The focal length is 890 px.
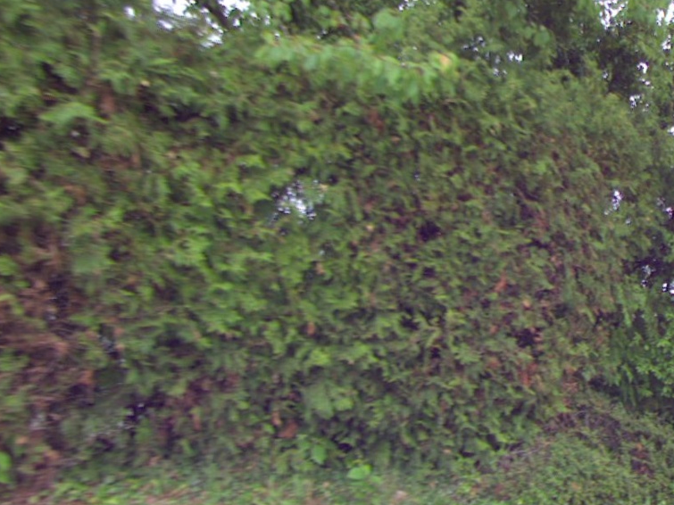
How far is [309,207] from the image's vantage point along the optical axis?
481 cm

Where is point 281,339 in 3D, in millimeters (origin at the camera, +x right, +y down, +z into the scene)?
(-281, 443, 4733)

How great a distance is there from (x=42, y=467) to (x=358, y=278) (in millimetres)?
1804

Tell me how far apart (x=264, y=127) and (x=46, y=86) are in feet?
3.49

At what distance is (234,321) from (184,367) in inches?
13.2

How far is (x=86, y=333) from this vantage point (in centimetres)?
430

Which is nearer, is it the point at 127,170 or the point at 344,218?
the point at 127,170

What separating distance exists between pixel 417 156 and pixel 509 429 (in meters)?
1.76

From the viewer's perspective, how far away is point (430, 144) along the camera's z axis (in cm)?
502

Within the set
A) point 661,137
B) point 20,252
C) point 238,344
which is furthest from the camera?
point 661,137

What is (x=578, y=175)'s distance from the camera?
583 centimetres

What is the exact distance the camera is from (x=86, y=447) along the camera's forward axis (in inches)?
199

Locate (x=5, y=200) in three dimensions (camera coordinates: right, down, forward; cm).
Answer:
(-149, -22, 431)

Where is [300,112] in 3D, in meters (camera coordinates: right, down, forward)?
(-0.18, -0.71, 4.82)

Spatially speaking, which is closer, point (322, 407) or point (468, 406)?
point (322, 407)

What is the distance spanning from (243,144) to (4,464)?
1878 mm

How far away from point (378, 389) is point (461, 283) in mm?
757

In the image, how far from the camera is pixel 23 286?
13.5ft

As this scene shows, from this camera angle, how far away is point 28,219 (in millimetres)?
4165

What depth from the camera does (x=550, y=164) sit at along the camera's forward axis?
542 cm

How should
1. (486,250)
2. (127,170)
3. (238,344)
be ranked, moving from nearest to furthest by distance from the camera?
(127,170) → (238,344) → (486,250)

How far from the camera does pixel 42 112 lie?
4141 millimetres

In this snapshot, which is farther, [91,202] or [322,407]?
[322,407]
